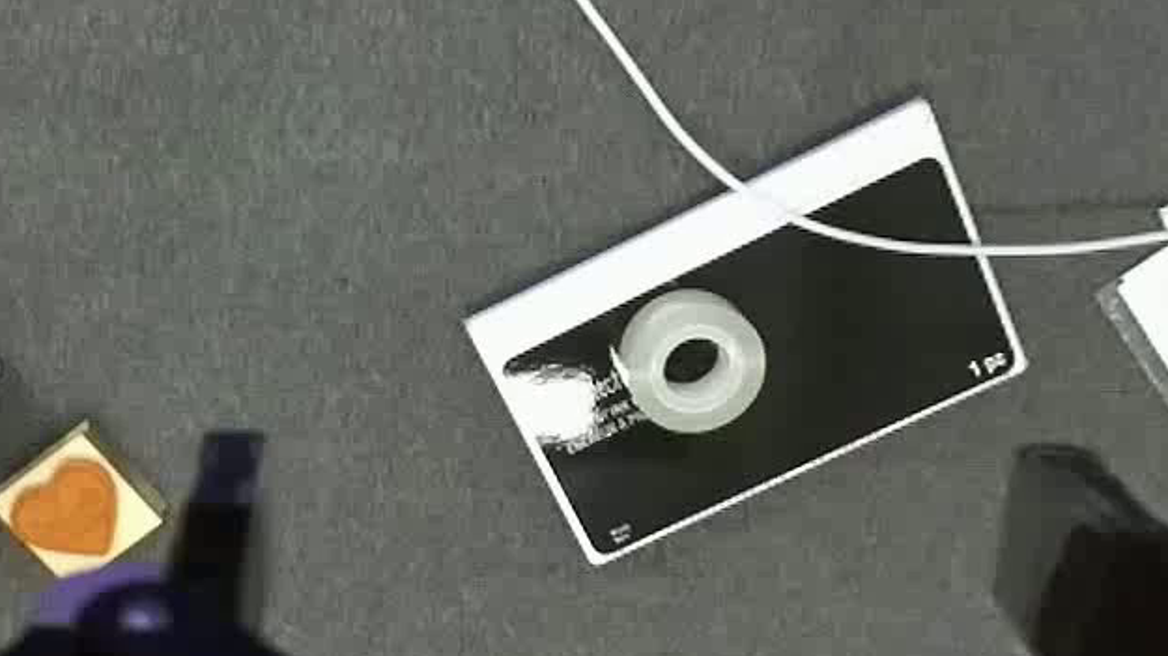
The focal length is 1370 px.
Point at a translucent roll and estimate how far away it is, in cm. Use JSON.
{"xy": [733, 380], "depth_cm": 53.8}
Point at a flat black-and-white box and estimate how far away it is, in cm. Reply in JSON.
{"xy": [849, 348], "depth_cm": 54.8}
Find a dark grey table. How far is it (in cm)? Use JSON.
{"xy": [251, 98], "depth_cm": 52.6}
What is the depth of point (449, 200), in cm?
53.9
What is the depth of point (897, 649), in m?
0.603
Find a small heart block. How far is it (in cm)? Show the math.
Position in the image: (79, 499)
Edges: (30, 462), (120, 557)
Span in the image = √((120 − 30)² + (557 − 462)²) = 131 px
Physical span ≈ 5.3 cm
Depth = focal length × physical span ÷ span in the image = 1370 × 5.3 ÷ 131 = 55.4 cm
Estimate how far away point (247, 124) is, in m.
0.529
